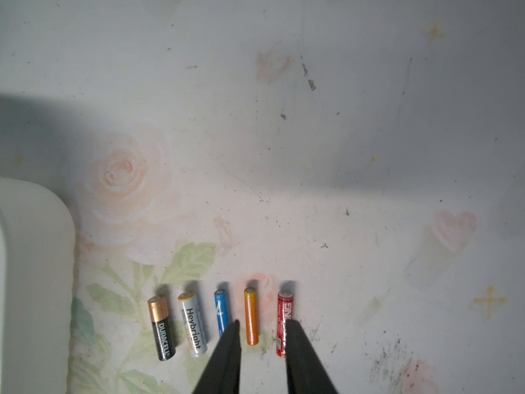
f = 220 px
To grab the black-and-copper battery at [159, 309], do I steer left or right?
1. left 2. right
1. left

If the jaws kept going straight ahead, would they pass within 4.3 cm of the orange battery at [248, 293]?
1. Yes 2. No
2. No

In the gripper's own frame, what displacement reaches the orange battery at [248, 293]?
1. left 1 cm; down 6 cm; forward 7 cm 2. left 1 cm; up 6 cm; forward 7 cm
1. left 1 cm; down 6 cm; forward 7 cm

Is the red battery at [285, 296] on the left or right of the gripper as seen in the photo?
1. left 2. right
2. right

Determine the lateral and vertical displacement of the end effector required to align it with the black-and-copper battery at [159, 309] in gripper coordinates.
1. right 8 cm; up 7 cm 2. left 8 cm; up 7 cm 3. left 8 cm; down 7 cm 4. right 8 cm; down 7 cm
3. left 8 cm; down 7 cm

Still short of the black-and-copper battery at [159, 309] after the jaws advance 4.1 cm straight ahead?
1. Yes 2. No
1. Yes

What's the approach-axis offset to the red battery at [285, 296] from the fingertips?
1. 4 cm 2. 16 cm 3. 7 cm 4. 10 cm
3. 7 cm

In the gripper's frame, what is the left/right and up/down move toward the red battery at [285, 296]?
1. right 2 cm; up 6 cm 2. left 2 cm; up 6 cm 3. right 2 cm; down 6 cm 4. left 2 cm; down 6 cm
3. right 2 cm; down 6 cm

